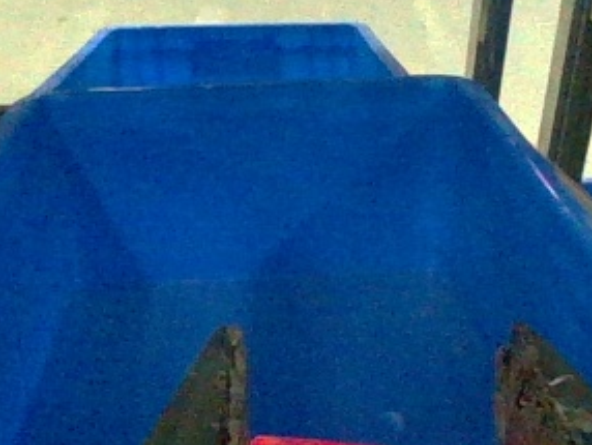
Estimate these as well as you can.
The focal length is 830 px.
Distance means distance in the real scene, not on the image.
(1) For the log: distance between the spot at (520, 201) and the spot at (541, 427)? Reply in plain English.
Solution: The actual distance between the spot at (520, 201) and the spot at (541, 427) is close to 16.3 inches.
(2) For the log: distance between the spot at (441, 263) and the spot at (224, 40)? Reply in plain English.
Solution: The actual distance between the spot at (441, 263) and the spot at (224, 40) is close to 20.5 inches.
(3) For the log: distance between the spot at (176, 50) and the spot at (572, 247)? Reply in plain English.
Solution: The actual distance between the spot at (176, 50) and the spot at (572, 247) is close to 29.3 inches.
